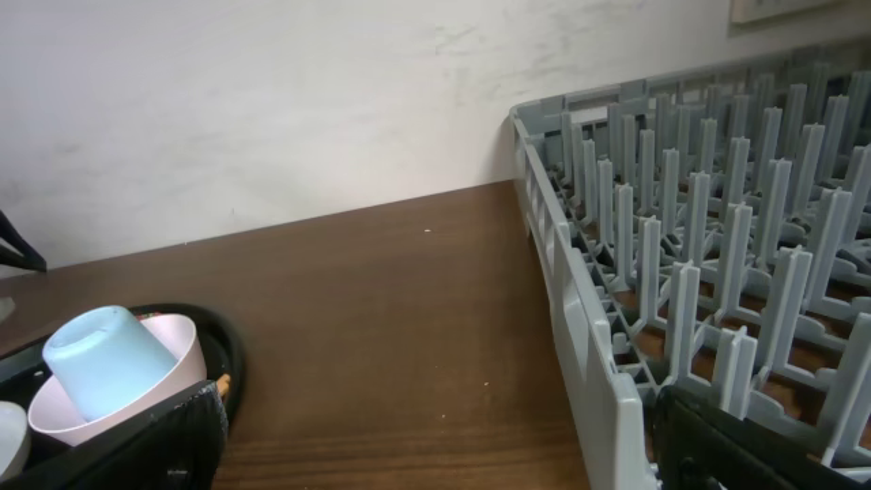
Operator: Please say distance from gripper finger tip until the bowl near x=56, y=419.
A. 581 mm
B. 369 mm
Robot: B
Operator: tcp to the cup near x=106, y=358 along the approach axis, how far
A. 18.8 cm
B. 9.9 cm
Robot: A
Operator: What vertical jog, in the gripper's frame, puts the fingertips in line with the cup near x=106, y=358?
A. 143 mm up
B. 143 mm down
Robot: B
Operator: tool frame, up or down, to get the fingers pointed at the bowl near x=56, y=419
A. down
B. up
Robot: A
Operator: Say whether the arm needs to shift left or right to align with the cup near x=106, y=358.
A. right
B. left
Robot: B
